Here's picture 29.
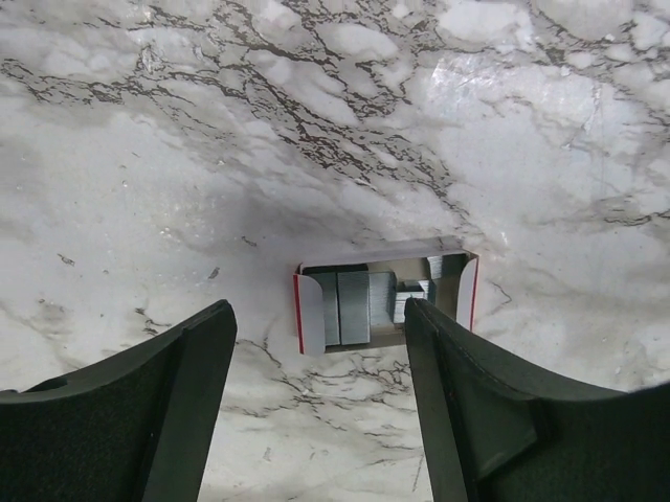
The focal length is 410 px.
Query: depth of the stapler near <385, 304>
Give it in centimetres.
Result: Approximately 17.6 centimeters.
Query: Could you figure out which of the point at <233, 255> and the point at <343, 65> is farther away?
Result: The point at <233, 255>.
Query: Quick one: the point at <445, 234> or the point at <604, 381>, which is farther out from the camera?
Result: The point at <604, 381>.
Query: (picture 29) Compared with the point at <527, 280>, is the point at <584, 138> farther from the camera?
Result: No.
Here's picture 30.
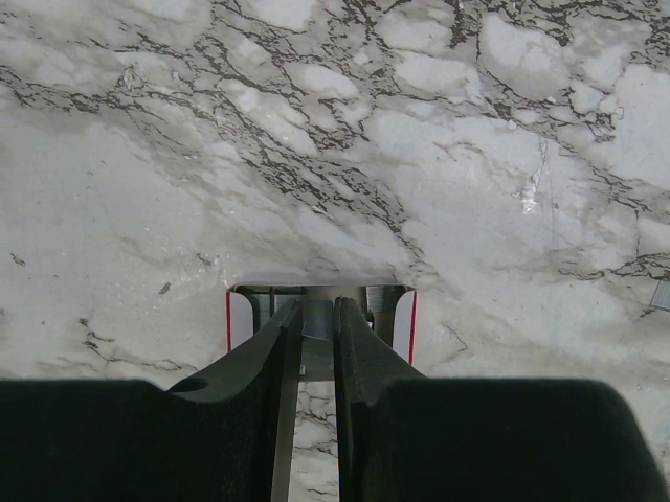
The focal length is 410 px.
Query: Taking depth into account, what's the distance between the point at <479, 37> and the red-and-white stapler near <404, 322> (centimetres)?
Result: Approximately 11.1 centimeters.
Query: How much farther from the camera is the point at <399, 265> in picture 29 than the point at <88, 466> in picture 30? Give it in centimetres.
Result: 14.0 centimeters.
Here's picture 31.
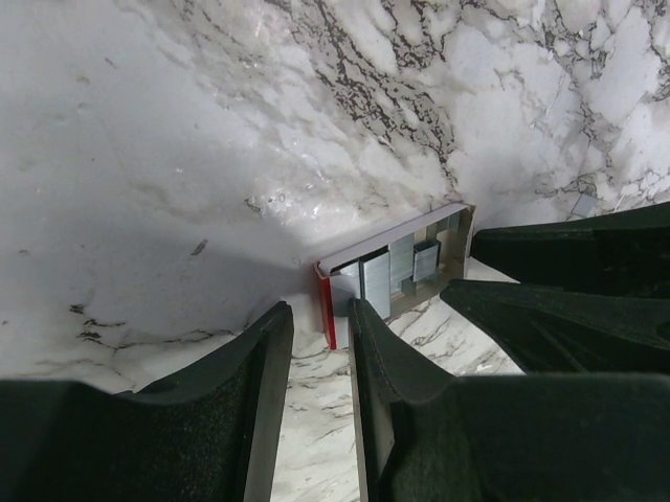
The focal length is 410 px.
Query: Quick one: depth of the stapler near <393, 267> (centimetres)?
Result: Approximately 16.0 centimeters.
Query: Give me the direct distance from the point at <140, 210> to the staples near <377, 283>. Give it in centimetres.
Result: Approximately 8.7 centimeters.
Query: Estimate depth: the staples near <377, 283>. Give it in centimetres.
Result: Approximately 15.8 centimeters.
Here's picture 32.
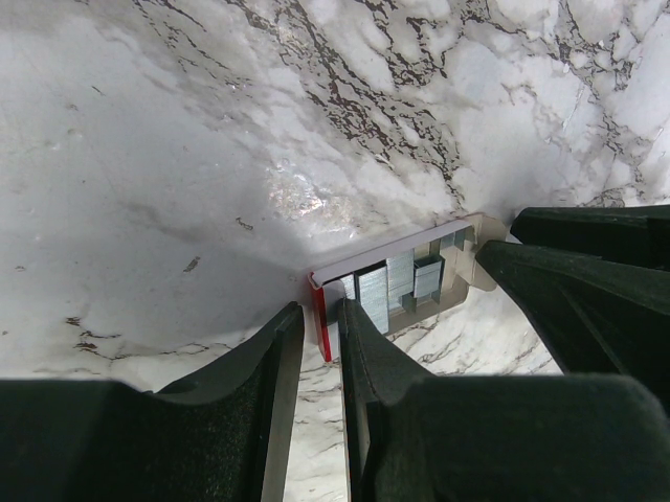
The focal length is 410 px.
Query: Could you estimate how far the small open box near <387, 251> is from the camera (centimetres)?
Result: Approximately 15.2 centimeters.
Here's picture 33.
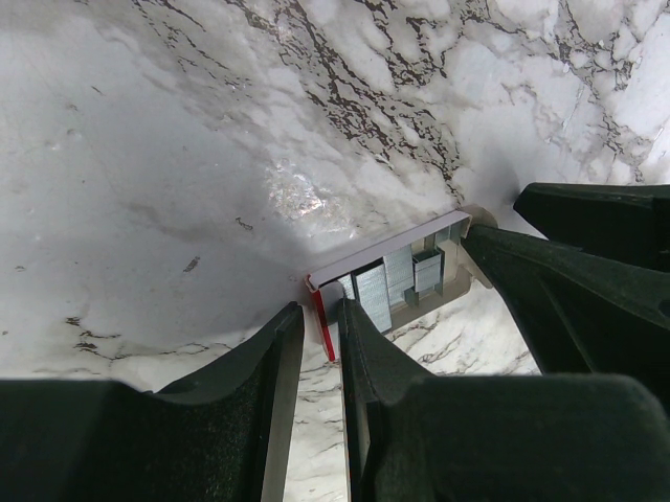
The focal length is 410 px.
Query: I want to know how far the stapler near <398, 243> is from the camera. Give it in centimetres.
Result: Approximately 15.2 centimeters.
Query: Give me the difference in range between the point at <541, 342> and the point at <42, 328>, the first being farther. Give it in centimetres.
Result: Approximately 3.2 centimeters.
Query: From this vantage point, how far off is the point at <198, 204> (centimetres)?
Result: Approximately 11.5 centimeters.
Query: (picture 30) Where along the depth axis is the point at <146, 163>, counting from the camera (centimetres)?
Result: Approximately 15.2 centimeters.
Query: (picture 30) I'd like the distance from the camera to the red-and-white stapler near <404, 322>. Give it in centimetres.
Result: Approximately 16.1 centimeters.
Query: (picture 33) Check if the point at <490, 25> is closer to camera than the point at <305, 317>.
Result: Yes.
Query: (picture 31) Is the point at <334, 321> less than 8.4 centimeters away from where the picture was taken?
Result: No.
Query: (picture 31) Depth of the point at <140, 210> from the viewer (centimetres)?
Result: Approximately 10.7 centimeters.
